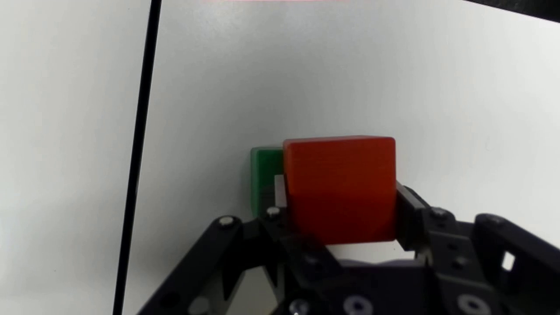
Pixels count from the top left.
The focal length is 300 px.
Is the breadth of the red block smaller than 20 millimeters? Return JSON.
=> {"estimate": false}
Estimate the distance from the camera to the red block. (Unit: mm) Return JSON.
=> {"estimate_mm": 144}
